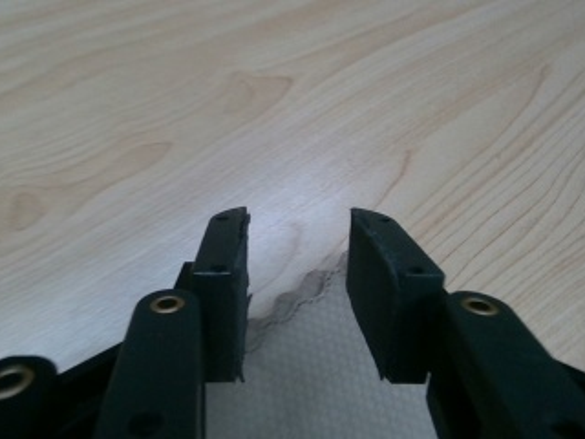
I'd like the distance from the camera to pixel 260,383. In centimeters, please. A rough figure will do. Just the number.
12
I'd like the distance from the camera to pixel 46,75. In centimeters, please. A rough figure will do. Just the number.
16
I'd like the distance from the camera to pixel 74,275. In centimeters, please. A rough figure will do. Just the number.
13
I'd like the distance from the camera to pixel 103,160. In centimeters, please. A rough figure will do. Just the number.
15
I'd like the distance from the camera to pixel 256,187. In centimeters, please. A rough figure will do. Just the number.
16
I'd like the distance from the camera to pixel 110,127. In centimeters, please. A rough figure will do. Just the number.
16
